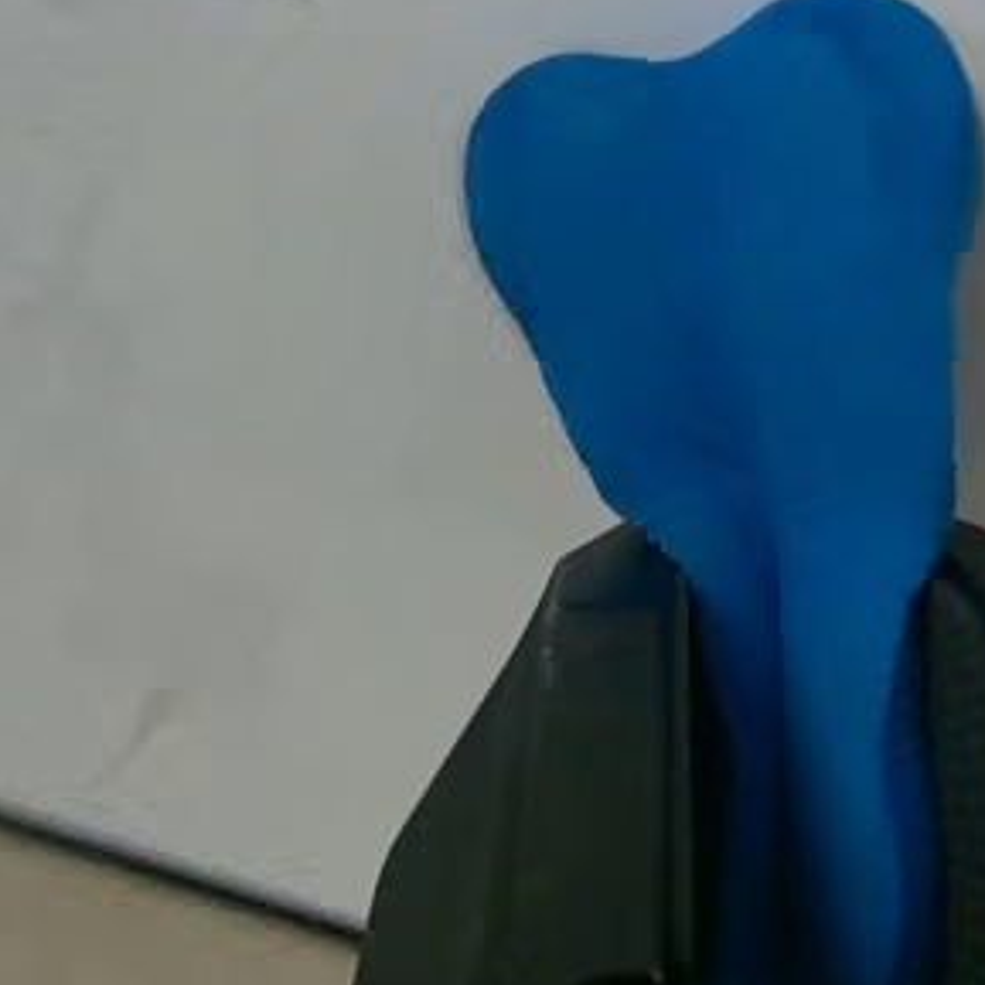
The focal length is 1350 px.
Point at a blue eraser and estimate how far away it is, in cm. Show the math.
Position in the image: (720, 236)
Opposite edges: (693, 55), (939, 967)
Apparent size = √((939 − 693)² + (967 − 55)²) = 945 px
Physical size ≈ 6.1 cm
Depth = focal length × physical size ÷ apparent size = 1350 × 6.1 ÷ 945 = 8.7 cm
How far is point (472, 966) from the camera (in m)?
0.061
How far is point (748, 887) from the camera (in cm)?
8.1
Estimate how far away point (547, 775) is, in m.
0.067
